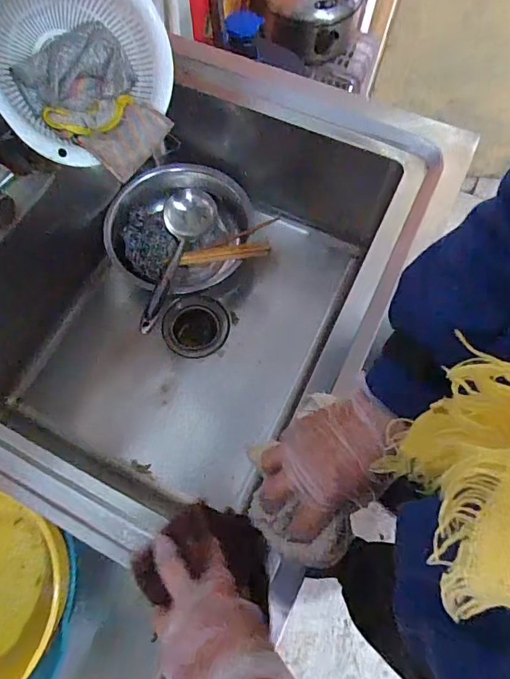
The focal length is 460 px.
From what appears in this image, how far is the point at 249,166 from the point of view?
0.707 metres

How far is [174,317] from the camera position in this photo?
0.730 meters

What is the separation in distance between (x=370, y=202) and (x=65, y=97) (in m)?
0.435

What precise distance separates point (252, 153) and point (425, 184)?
0.262 metres

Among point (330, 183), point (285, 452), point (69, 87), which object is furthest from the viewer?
point (330, 183)

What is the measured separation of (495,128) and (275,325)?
83.3 cm

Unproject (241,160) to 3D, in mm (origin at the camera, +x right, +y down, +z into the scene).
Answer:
(-21, -283, 703)

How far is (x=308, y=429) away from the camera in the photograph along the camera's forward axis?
400 millimetres

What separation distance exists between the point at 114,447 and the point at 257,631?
0.378m

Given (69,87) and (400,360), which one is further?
(69,87)

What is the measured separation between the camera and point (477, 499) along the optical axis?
15.0 cm

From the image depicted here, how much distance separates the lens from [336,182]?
664 millimetres

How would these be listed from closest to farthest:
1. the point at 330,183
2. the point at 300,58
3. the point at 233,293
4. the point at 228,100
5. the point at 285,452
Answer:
the point at 285,452
the point at 228,100
the point at 330,183
the point at 233,293
the point at 300,58

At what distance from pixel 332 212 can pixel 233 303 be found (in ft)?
0.715

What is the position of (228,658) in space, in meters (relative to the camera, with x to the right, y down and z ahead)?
(-0.018, 0.214, 0.324)

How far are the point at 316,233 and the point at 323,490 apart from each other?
50.0 cm

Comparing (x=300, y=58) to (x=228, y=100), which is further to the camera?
(x=300, y=58)

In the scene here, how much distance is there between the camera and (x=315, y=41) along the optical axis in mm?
1015

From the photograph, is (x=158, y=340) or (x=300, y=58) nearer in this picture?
(x=158, y=340)

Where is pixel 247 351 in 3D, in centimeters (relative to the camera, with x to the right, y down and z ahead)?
(-1.3, 1.7, 73.7)

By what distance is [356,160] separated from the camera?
605 millimetres

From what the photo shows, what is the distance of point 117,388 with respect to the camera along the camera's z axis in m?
0.698

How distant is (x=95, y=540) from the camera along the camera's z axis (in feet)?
1.437
